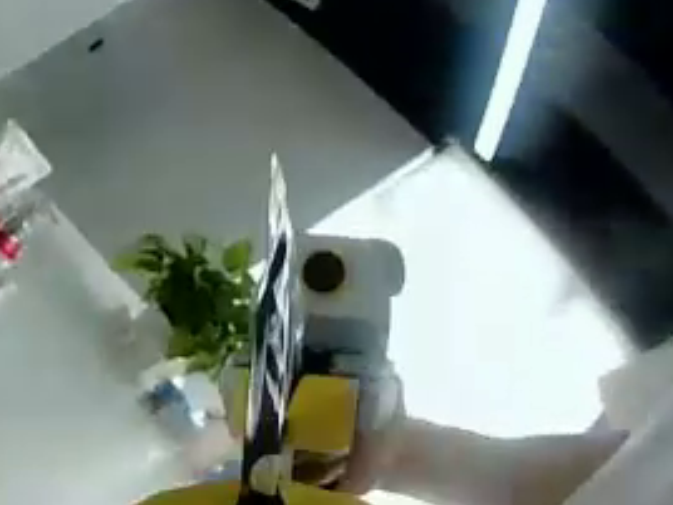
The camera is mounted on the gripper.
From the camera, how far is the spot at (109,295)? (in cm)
About 135.1cm
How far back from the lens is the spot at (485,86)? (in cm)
About 291.6cm
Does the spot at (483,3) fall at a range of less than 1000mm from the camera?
No
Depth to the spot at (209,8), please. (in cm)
About 332.4cm
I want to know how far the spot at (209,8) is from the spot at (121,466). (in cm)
About 338.7cm
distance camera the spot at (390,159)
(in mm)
About 3008mm
